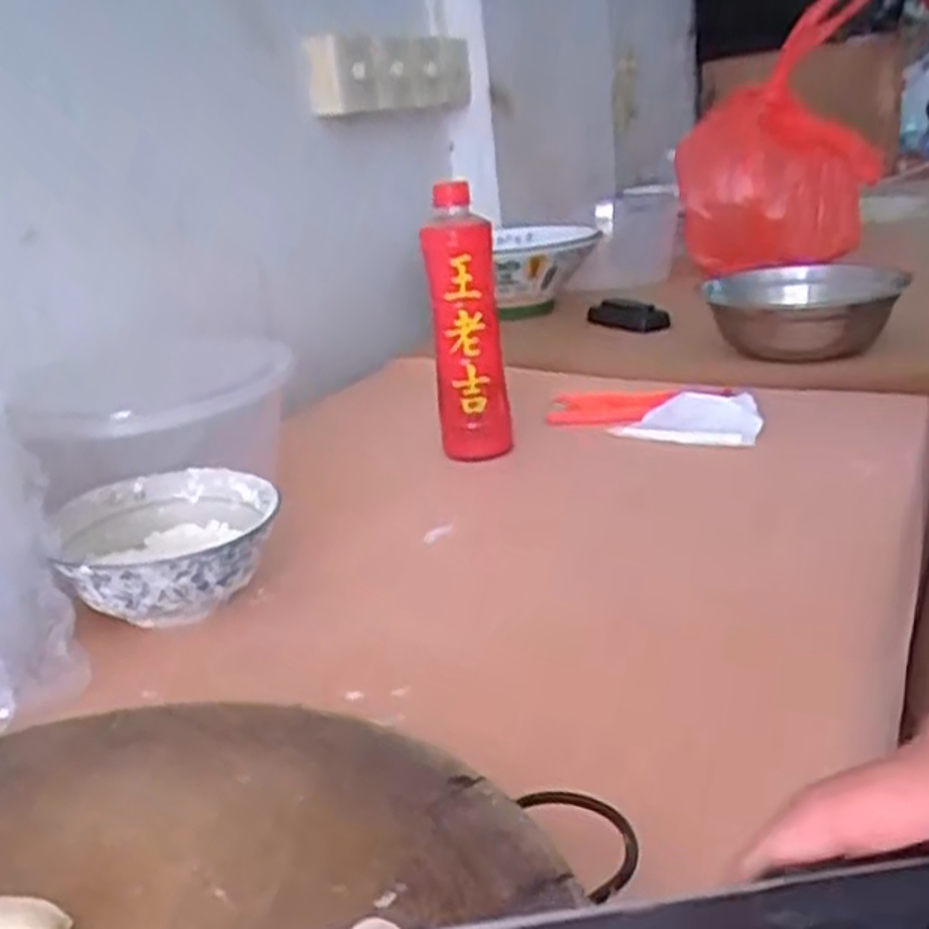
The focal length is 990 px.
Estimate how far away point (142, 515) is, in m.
0.619
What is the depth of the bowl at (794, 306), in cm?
100.4
